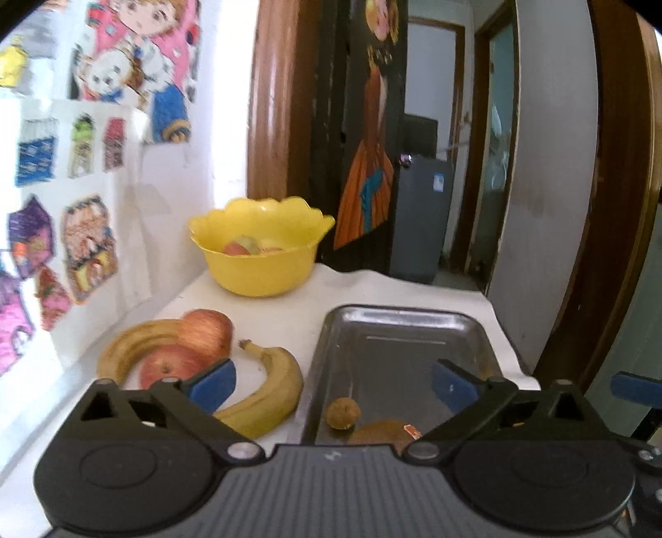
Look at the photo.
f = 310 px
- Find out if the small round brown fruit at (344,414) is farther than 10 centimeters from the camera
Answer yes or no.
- yes
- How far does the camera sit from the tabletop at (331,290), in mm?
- 488 millimeters, roughly.
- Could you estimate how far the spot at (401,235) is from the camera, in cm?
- 185.7 centimeters or so.
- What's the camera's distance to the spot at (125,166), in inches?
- It's 11.3 inches away.
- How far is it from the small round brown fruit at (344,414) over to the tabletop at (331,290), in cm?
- approx 26.8 centimeters
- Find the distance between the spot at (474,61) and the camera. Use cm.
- The depth is 170.1 centimeters.
